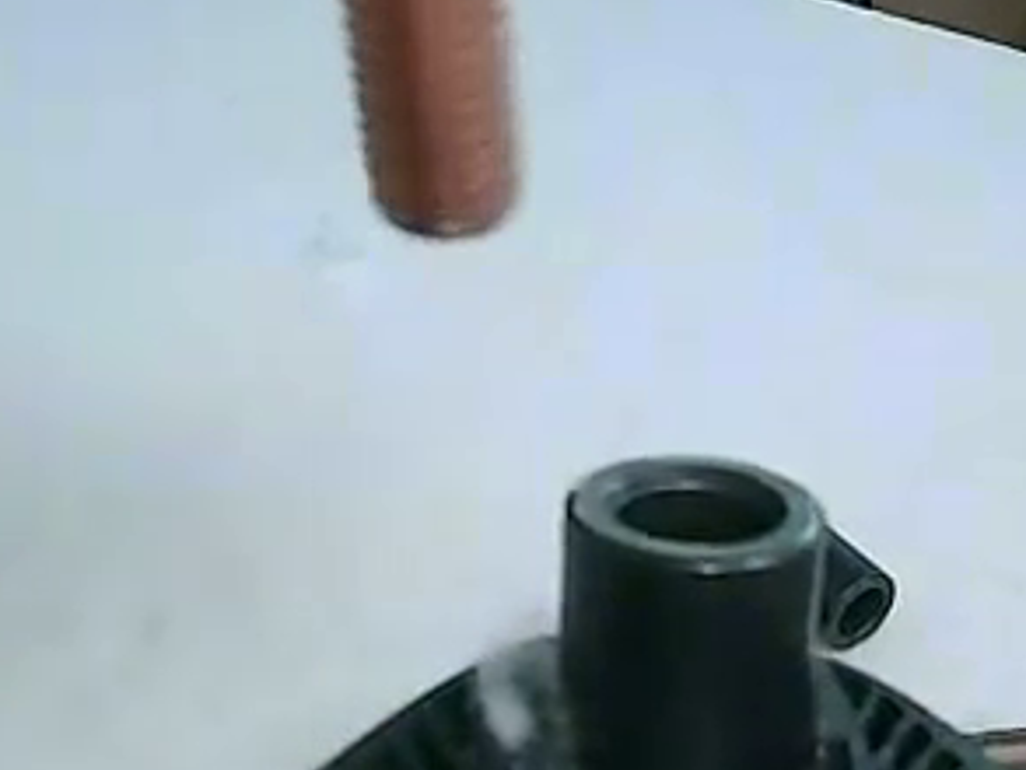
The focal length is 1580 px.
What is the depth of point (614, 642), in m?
0.11
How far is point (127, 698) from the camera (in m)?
0.30
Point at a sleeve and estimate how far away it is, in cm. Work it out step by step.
Position in the image: (695, 649)
Edges: (560, 709), (815, 730)
Apparent size = √((815 − 560)² + (730 − 709)²) = 256 px
Actual size ≈ 1.9 cm
Depth = focal length × actual size ÷ apparent size = 1580 × 1.9 ÷ 256 = 11.7 cm
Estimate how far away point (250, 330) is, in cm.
38.9
